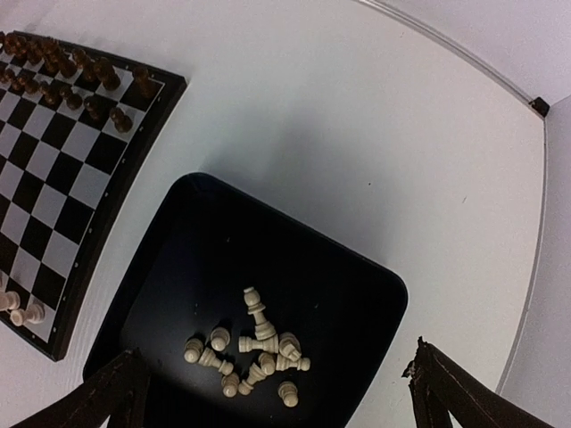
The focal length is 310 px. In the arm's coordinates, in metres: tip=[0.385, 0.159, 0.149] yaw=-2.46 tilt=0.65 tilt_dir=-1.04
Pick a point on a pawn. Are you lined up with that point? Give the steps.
Pawn: pixel (209, 360)
Spot straight below the gripper: (257, 314)
Offset right in the image: about -0.039 m
Offset up in the image: about -0.038 m
Image right, in the arm's axes = (cos(yaw), sin(yaw)) = (cos(-2.46), sin(-2.46)) = (-0.777, -0.630)
Image up, in the arm's axes = (-sin(yaw), cos(yaw)) = (0.630, -0.777)
Move = offset right * image right + offset up * image up = -0.039 * (-0.777, -0.630) + (-0.038) * (0.630, -0.777) = (0.006, 0.054) m
Target = tip + move = (0.385, 0.159) + (0.006, 0.054) = (0.391, 0.213) m
Length of the move = sqrt(0.006^2 + 0.054^2) = 0.054 m
Lined up (within 0.02 m)? 0.054 >= 0.02, so no
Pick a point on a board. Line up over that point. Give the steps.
Board: pixel (68, 167)
Spot straight below the gripper: (257, 314)
Offset right in the image: about -0.170 m
Offset up in the image: about 0.120 m
Image right, in the arm's axes = (cos(yaw), sin(yaw)) = (cos(-2.46), sin(-2.46)) = (-0.777, -0.630)
Image up, in the arm's axes = (-sin(yaw), cos(yaw)) = (0.630, -0.777)
Move = offset right * image right + offset up * image up = -0.170 * (-0.777, -0.630) + 0.120 * (0.630, -0.777) = (0.208, 0.014) m
Target = tip + move = (0.385, 0.159) + (0.208, 0.014) = (0.593, 0.173) m
Length of the move = sqrt(0.208^2 + 0.014^2) = 0.208 m
Lined up before moving (within 0.02 m)? 0.208 >= 0.02, so no
